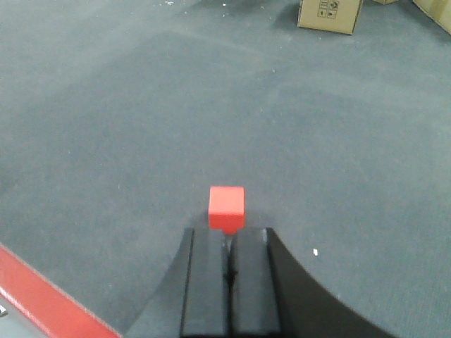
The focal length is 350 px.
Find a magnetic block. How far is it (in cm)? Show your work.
Location: (225, 208)
Edges: (226, 186), (226, 234)
Size in the image = 234 - 186 = 48 px
Physical size ~ 5.0 cm
Depth = focal length * physical size / size in the image = 350 * 5.0 / 48 = 36.5 cm
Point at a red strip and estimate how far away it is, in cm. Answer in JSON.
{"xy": [42, 303], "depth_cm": 30.9}
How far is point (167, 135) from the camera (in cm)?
48.8
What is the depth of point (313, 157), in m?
0.455
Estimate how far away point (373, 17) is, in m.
0.775
